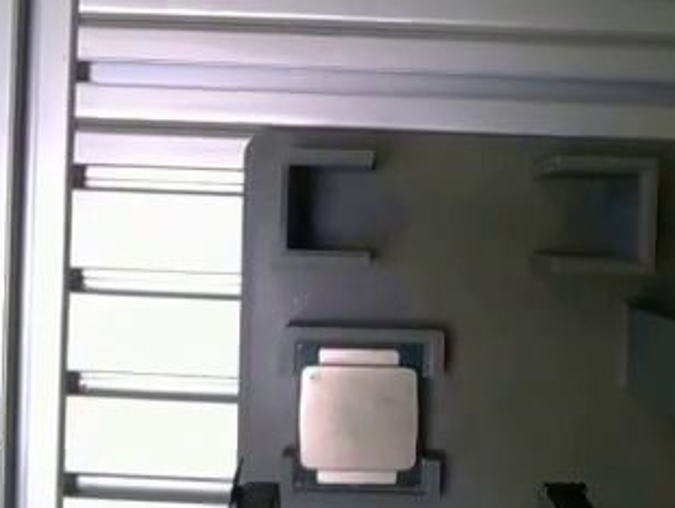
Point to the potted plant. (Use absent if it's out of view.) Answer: absent
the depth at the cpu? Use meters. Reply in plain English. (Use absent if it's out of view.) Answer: It's 0.31 meters away.
